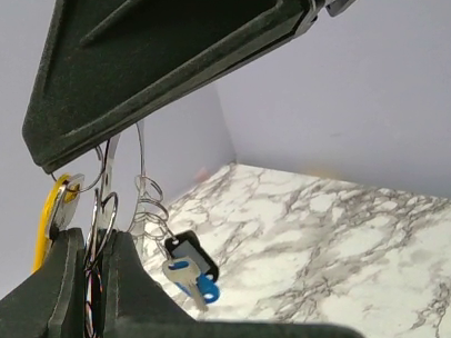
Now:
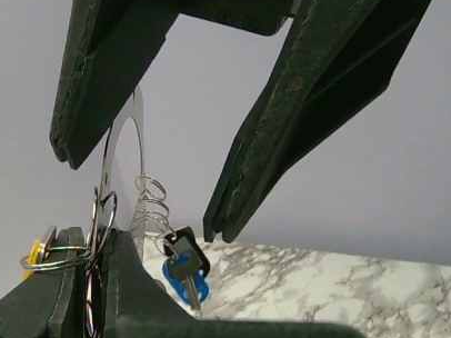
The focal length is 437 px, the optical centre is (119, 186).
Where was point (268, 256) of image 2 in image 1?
[394, 204]
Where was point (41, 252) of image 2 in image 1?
on the gripper
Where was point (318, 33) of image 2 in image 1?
moved
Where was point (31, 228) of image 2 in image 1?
[123, 167]
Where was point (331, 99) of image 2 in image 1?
moved
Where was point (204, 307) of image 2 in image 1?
[311, 264]
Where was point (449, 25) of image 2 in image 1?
out of view
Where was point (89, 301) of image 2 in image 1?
on the gripper
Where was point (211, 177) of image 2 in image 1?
[327, 107]
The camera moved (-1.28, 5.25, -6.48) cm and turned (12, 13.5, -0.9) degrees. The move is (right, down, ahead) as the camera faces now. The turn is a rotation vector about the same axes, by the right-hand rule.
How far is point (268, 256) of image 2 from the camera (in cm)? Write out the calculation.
In image 1: (394, 204)
Lens distortion: small
Without the rotation = (394, 204) rotated by (-12, -13.5, 0.9) degrees = (271, 294)
Parallax in y = 294 - 256 = 38 px
Pixels from centre = 294 - 186 = 108 px
Depth = (focal length * move down - pixels from centre * move ahead) / parallax = (437 * 5.25 - 108 * (-6.48)) / 38 = (2294.25 - (-699.84)) / 38 = 2994.09 / 38 = 78.8 cm
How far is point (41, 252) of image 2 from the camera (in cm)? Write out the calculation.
In image 1: it moves with the camera, so can't triangulate
Estimated depth ~ 11.6 cm
